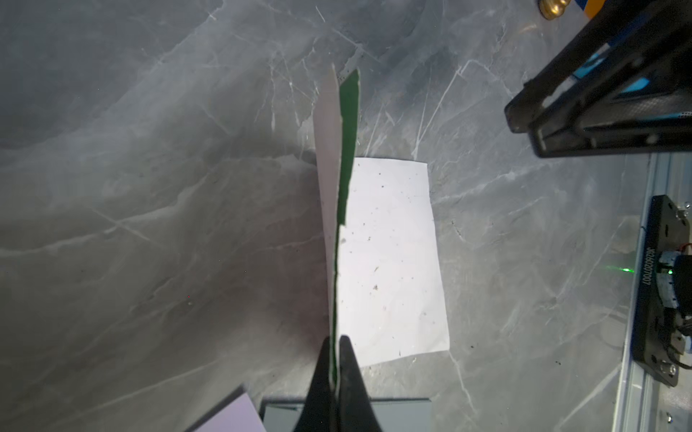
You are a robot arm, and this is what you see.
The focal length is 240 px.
Q: hey which is further back, the surface at <151, 180> or the table located at <519, 274>
Reply in plain English.
A: Probably the table located at <519, 274>.
Q: Which is further into the scene, the surface at <223, 339> or the surface at <413, 151>? Reply in plain English.
A: The surface at <413, 151> is further away.
Q: I want the depth gap: how far behind the surface at <135, 125> is the surface at <589, 359>? Reply in plain English.
A: It's 0.102m farther away.
Q: Depth of the surface at <341, 413> from the viewer? Reply in plain English.
A: Maybe 0.061m.
